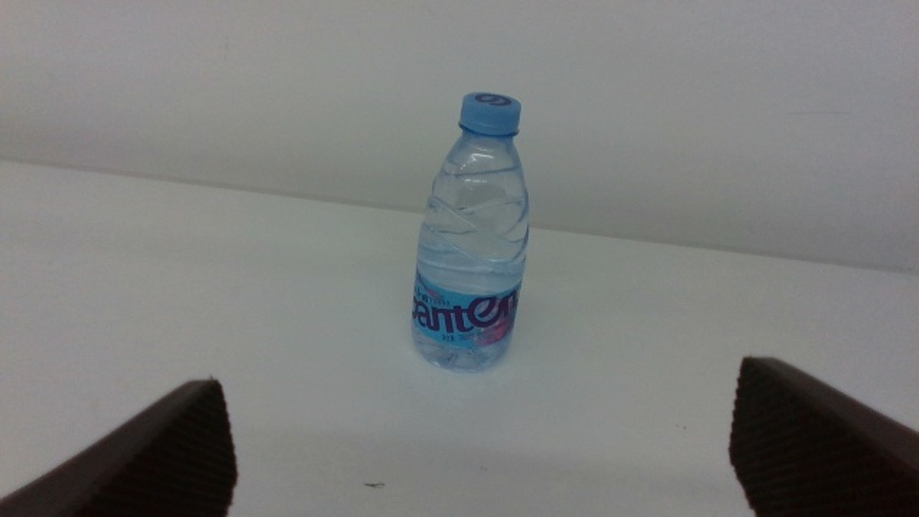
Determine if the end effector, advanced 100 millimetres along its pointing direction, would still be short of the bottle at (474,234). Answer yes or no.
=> yes
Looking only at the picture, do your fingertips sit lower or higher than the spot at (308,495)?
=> higher
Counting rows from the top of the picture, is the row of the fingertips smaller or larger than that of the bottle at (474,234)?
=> larger
